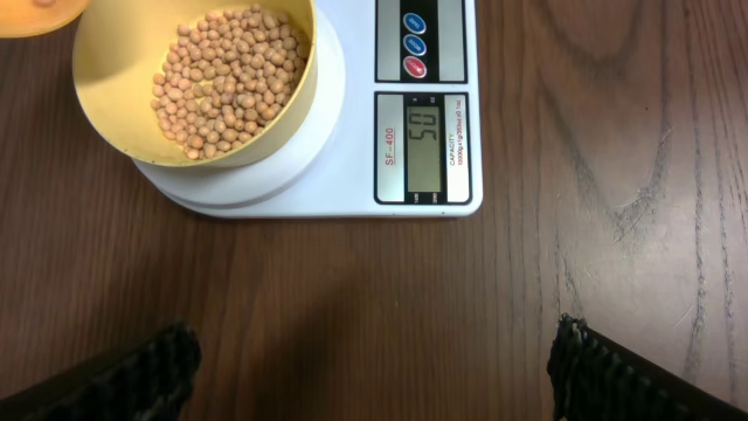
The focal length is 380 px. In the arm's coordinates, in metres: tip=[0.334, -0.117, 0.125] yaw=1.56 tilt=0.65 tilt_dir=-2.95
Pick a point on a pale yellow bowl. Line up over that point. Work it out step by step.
Pale yellow bowl: pixel (125, 35)
Going straight down, the gripper lands at: (408, 309)
Gap right in the picture ≈ -0.140 m
Gap up in the picture ≈ 0.140 m
Picture right, in the arm's axes = (cos(yaw), sin(yaw)) = (cos(1.56), sin(1.56)) = (0.011, 1.000)
Picture up, in the arm's axes = (-sin(yaw), cos(yaw)) = (-1.000, 0.011)
Move = gap right × picture right + gap up × picture up = -0.140 × (0.011, 1.000) + 0.140 × (-1.000, 0.011) = (-0.142, -0.138) m
Target = tip + move = (0.334, -0.117) + (-0.142, -0.138) = (0.192, -0.255) m
Distance to move = √((-0.142)² + (-0.138)²) = 0.198 m
Lined up to begin with (within 0.02 m)? 0.198 ≥ 0.02, so no
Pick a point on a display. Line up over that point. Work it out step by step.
Display: pixel (424, 132)
Going straight down, the gripper lands at: (408, 309)
Gap right in the picture ≈ 0.012 m
Gap up in the picture ≈ 0.100 m
Picture right, in the arm's axes = (cos(yaw), sin(yaw)) = (cos(1.56), sin(1.56)) = (0.011, 1.000)
Picture up, in the arm's axes = (-sin(yaw), cos(yaw)) = (-1.000, 0.011)
Move = gap right × picture right + gap up × picture up = 0.012 × (0.011, 1.000) + 0.100 × (-1.000, 0.011) = (-0.100, 0.013) m
Target = tip + move = (0.334, -0.117) + (-0.100, 0.013) = (0.234, -0.104) m
Distance to move = √((-0.100)² + 0.013²) = 0.101 m
Lined up to begin with (within 0.02 m)? 0.101 ≥ 0.02, so no
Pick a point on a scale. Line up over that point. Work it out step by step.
Scale: pixel (378, 158)
Going straight down, the gripper lands at: (408, 309)
Gap right in the picture ≈ -0.015 m
Gap up in the picture ≈ 0.084 m
Picture right, in the arm's axes = (cos(yaw), sin(yaw)) = (cos(1.56), sin(1.56)) = (0.011, 1.000)
Picture up, in the arm's axes = (-sin(yaw), cos(yaw)) = (-1.000, 0.011)
Move = gap right × picture right + gap up × picture up = -0.015 × (0.011, 1.000) + 0.084 × (-1.000, 0.011) = (-0.084, -0.014) m
Target = tip + move = (0.334, -0.117) + (-0.084, -0.014) = (0.250, -0.131) m
Distance to move = √((-0.084)² + (-0.014)²) = 0.085 m
Lined up to begin with (within 0.02 m)? 0.085 ≥ 0.02, so no
